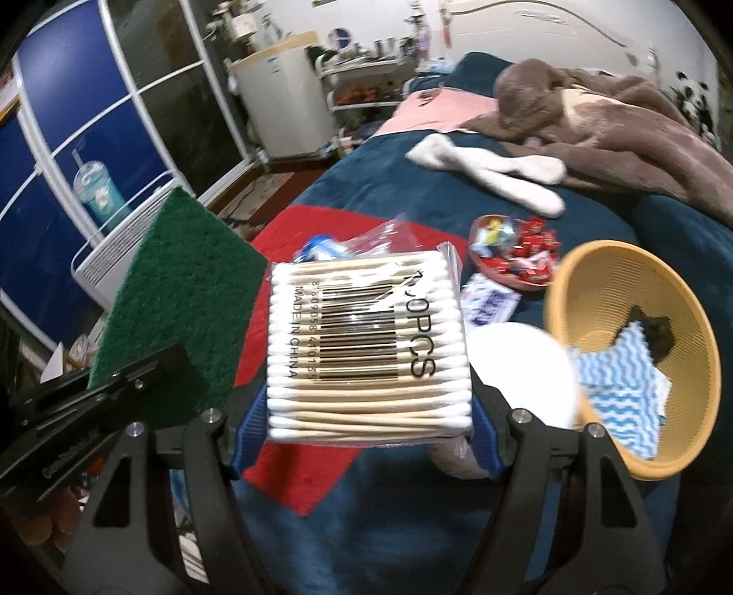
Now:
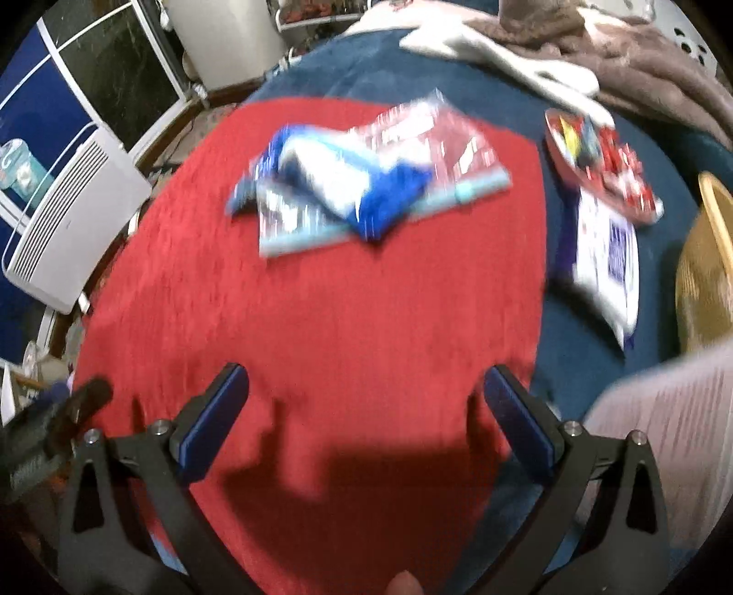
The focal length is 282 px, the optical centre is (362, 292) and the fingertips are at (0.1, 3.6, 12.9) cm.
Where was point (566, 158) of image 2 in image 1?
[477, 252]
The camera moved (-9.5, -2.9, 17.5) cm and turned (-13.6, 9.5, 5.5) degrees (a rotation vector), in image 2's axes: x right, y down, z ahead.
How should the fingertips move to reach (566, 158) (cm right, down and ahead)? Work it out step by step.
In image 1: (477, 252)
Lens distortion: too large to triangulate
Depth by eye ≈ 19.1 cm
Right of the camera ≈ 19.2 cm
Down from the camera ≈ -12.6 cm
From the fingertips = (right, down, depth) - fingertips = (19.2, -12.6, 19.1) - (0.1, 3.6, 12.9) = (19.1, -16.2, 6.2) cm
Would the fingertips close on that exact spot? no
